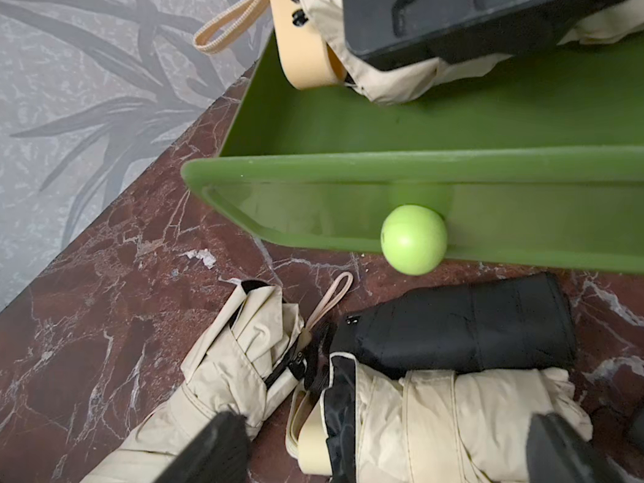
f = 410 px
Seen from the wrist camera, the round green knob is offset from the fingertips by 0.8 cm to the right.
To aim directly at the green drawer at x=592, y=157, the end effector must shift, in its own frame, up.
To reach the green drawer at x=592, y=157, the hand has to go right.
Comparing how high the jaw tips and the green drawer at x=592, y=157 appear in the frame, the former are lower.
